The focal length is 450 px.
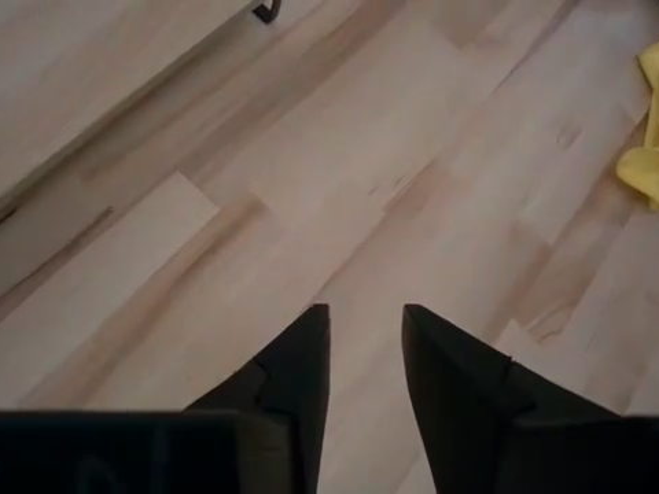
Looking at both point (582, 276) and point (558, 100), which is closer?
point (582, 276)

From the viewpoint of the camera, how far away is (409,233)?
1.201 feet

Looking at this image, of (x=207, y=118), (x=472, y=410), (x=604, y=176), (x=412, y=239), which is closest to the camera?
(x=472, y=410)

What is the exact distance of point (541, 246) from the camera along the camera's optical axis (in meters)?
0.403

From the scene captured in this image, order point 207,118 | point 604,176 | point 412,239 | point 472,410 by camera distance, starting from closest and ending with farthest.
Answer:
1. point 472,410
2. point 207,118
3. point 412,239
4. point 604,176

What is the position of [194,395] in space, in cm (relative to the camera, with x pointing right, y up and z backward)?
(-9.1, -10.0, -29.6)

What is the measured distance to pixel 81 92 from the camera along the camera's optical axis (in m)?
0.268

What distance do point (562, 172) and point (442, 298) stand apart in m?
0.185

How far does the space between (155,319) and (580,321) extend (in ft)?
1.179

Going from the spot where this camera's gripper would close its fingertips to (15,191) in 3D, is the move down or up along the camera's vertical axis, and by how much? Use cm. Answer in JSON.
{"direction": "up", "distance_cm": 5.2}

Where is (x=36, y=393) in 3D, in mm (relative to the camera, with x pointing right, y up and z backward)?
(-181, -90, -270)

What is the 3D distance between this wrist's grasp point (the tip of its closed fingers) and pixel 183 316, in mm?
225

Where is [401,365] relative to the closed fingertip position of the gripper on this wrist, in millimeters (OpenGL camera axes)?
(46, -72, -234)

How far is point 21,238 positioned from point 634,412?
20.27 inches

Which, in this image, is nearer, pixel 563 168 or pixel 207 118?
pixel 207 118

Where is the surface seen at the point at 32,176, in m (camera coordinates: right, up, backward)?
(-0.174, 0.041, -0.257)

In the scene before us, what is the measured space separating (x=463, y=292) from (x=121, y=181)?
277 millimetres

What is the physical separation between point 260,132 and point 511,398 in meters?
0.313

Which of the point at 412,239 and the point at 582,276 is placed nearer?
the point at 412,239

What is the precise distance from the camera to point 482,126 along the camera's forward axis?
1.340 feet

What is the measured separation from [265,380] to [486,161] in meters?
0.381

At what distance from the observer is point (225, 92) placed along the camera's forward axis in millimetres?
342

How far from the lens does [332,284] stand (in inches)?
13.34

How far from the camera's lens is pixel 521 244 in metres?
0.396

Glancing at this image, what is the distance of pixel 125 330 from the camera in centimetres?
29.1

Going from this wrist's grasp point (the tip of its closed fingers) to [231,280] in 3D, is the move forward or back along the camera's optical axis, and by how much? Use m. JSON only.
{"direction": "forward", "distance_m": 0.208}

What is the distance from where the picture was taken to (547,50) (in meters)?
0.452
